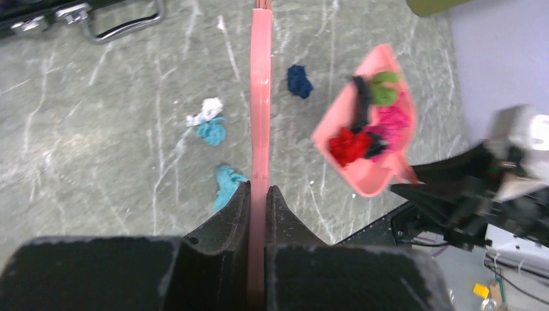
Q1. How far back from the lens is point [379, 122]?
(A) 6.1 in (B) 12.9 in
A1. B

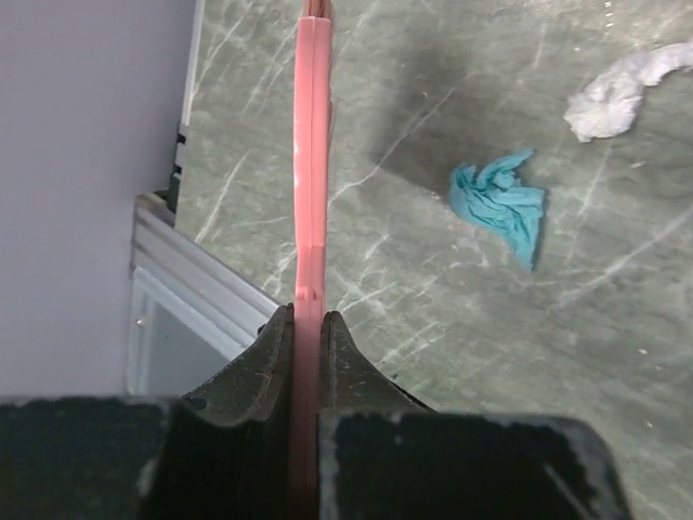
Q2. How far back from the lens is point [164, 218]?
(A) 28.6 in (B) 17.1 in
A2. B

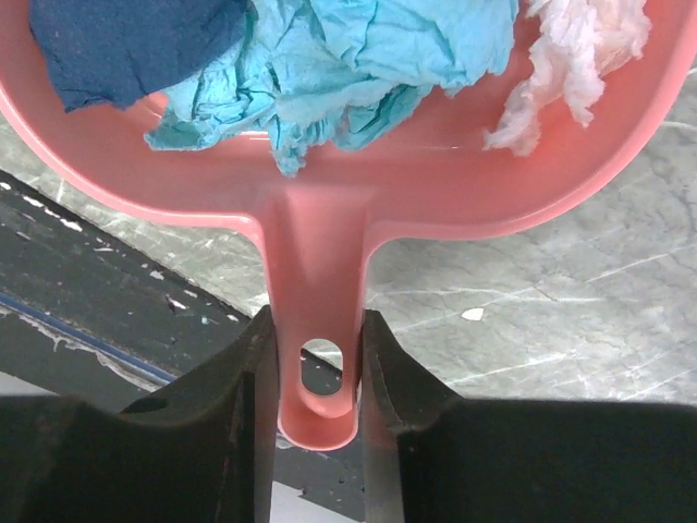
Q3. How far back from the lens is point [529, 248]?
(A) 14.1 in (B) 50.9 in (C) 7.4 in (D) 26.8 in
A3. C

